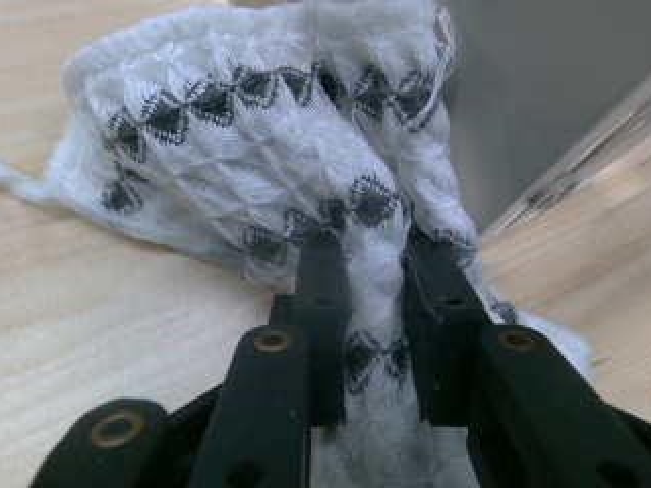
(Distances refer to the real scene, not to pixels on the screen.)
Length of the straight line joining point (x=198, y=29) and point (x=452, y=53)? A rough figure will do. approx 5 centimetres
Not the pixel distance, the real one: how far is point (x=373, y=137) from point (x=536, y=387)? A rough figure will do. About 6 centimetres apart.
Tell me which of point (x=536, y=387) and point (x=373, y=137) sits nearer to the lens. Point (x=536, y=387), I think.
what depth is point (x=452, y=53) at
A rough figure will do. Depth: 8 centimetres.
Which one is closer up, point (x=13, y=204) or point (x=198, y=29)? Point (x=198, y=29), it seems.
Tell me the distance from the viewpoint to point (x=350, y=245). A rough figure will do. It's roughly 9 centimetres from the lens.
